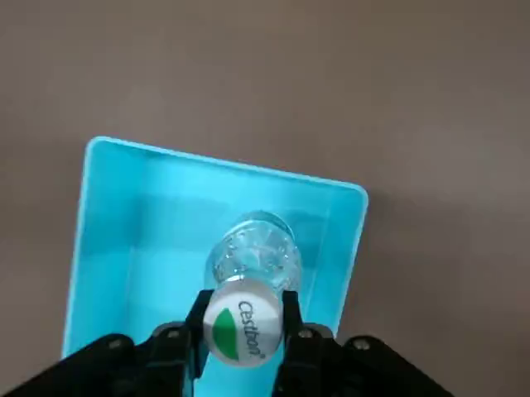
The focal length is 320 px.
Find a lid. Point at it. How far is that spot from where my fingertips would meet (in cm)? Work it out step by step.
Where the fingertips would meet: pixel (249, 307), depth: about 15.6 cm
Lid: pixel (243, 312), depth: about 12.5 cm
Forward = object depth - fingertip depth = 12.5 - 15.6 = -3.1 cm
Right of the fingertips: about -0.1 cm
Down from the fingertips: about -0.8 cm
Distance = sqrt(forward^2 + right^2 + down^2) = sqrt((-3.1)^2 + (-0.1)^2 + (-0.8)^2) = 3.2 cm
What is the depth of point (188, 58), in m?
0.364
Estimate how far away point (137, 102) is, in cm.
37.1
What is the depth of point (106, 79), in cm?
36.9
